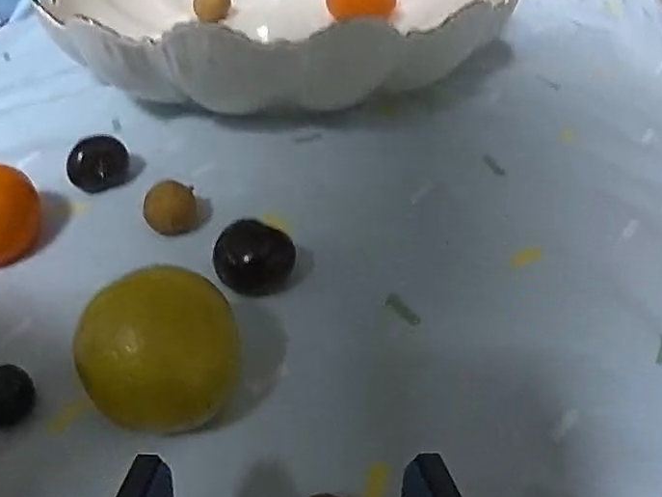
If you cut the photo in half but wanted to keep the part of the white scalloped ceramic bowl seen at x=142, y=41, which half would you throw away, right or left?
Answer:
right
Right or left: which direction should I push the white scalloped ceramic bowl seen at x=142, y=41 to widen its gap from the photo's centre line?
Answer:
left
Scanning upward from the bottom edge of the image, which of the yellow fruit seen at x=158, y=345 or the dark blueberry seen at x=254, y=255 do you hit first?
Answer:
the yellow fruit
